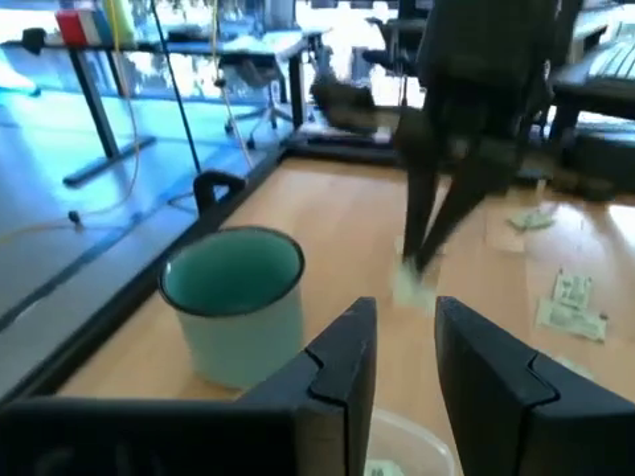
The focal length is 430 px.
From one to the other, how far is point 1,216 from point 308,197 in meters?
2.460

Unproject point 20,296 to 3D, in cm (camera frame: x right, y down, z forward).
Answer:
(-121.7, 24.3, 185.6)

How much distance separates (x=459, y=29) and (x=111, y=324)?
387 mm

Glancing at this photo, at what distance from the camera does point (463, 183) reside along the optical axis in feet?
0.749

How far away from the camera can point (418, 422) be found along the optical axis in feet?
1.052

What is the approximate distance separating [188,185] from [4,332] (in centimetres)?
124.6

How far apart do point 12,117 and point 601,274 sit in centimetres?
463.7

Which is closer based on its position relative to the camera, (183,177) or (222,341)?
(222,341)

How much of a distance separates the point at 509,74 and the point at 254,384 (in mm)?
291

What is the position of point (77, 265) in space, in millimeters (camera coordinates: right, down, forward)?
(-1078, 123, 2020)

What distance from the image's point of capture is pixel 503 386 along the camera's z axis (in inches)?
2.43

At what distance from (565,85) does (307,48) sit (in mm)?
1593

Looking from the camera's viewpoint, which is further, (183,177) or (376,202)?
(183,177)

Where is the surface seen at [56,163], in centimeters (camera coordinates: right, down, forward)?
(-174.5, -50.1, 301.7)

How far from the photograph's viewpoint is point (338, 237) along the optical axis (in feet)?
1.775

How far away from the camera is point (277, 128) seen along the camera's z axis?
3.191 meters

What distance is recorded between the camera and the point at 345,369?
67 mm

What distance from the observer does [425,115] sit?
0.234 m

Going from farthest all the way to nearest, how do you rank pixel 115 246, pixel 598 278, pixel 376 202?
pixel 115 246
pixel 376 202
pixel 598 278

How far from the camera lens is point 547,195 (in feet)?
1.976

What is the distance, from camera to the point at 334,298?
17.50 inches

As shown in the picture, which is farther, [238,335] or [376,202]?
[376,202]

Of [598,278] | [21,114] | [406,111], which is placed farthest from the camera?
[21,114]
